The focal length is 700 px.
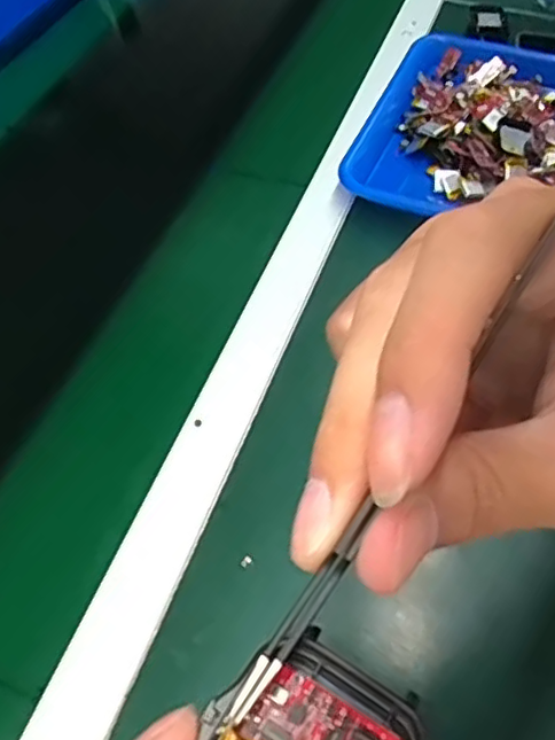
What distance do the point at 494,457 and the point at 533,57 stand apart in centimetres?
61.9

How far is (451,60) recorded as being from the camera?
0.64m

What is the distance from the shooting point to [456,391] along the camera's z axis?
12.1 cm

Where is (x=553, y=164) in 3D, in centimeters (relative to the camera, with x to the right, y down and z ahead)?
(23.2, -17.2, 56.5)

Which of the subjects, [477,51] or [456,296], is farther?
[477,51]

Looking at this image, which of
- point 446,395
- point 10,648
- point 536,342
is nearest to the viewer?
point 446,395

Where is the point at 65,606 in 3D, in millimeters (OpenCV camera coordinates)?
(-118, 131, 417)

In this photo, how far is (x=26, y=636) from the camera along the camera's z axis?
0.41m

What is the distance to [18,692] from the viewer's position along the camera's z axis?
39.5 centimetres

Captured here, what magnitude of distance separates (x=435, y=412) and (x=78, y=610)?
351mm

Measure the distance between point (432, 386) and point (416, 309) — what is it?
0.01 meters

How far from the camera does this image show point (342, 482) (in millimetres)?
134

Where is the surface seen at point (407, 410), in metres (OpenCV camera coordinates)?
(0.023, 0.007, 0.122)

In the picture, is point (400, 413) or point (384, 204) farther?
point (384, 204)

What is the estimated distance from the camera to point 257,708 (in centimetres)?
13.9

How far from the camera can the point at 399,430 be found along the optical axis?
0.12 m

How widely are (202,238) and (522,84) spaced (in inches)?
13.03

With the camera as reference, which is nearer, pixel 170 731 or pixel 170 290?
pixel 170 731

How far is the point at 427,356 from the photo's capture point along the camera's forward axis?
0.400 ft

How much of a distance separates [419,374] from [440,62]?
0.62 metres

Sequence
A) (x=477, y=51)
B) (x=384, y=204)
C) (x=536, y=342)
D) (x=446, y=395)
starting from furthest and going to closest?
1. (x=477, y=51)
2. (x=384, y=204)
3. (x=536, y=342)
4. (x=446, y=395)

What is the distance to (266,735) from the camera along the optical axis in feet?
0.45

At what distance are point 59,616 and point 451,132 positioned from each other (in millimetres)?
462
